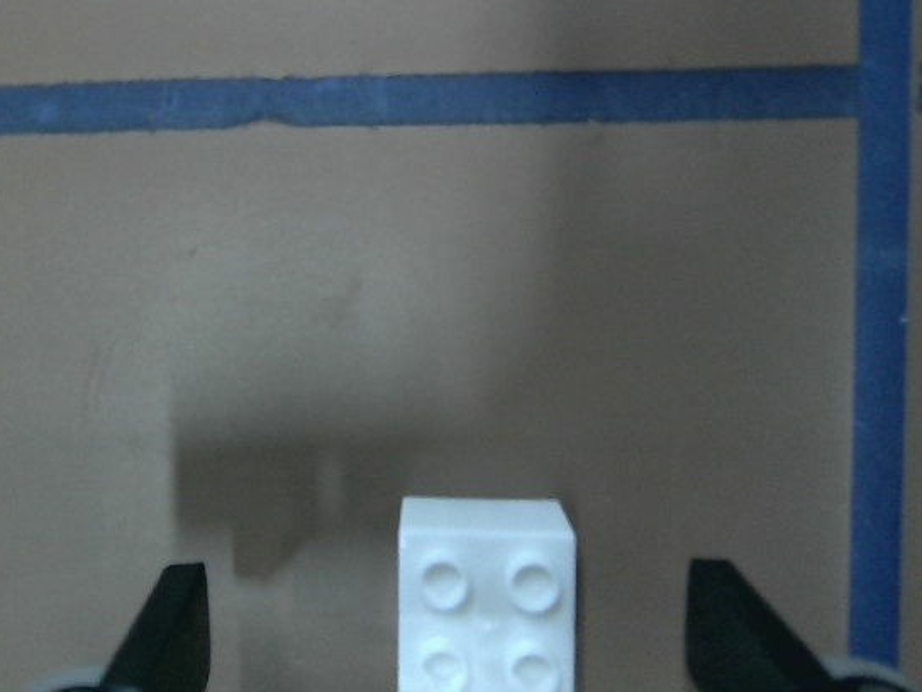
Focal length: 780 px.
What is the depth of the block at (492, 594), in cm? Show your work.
True span ≈ 3.2 cm
Edges: (399, 594), (575, 594)
Span in pixels = 575 − 399 = 176 px
Distance = focal length × true span / span in pixels = 780 × 3.2 / 176 = 14.2 cm
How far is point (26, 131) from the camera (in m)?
0.167
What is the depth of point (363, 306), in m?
0.165
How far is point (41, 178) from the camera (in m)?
0.168
